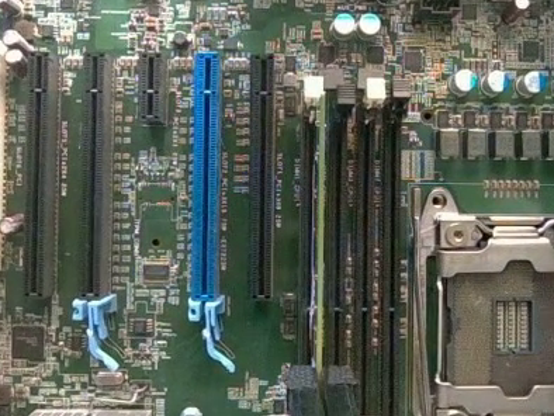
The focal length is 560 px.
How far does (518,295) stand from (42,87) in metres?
0.20

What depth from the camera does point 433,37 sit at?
0.21m

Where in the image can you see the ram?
(321, 229)

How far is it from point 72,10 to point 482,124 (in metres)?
0.17

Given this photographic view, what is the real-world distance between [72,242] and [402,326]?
130 mm

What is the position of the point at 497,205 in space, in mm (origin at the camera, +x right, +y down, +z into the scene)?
(85, -1, 213)

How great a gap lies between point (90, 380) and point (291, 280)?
0.280 ft

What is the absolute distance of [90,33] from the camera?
212 millimetres

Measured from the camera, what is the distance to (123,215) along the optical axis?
0.701 ft

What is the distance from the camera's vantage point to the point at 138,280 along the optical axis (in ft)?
0.70

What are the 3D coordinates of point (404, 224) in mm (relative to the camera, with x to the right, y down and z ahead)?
(49, 6, 213)

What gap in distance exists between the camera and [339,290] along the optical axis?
0.21 metres

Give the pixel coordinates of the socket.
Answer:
(515,321)

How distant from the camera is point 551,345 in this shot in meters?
0.21

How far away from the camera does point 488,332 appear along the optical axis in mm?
212

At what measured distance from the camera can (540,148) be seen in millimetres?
207
